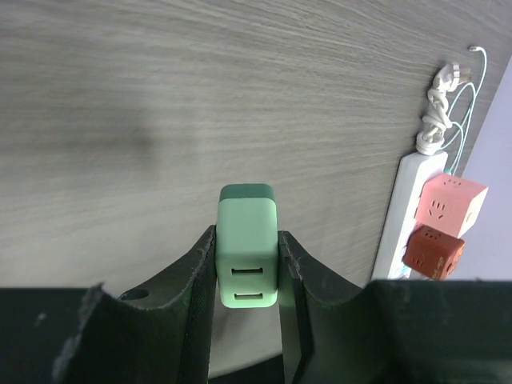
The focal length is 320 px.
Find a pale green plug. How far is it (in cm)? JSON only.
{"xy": [246, 247], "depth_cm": 12.6}
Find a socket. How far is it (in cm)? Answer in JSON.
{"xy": [418, 168], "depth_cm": 39.6}
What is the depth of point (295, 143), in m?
0.273
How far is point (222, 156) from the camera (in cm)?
22.9
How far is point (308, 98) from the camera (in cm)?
26.2
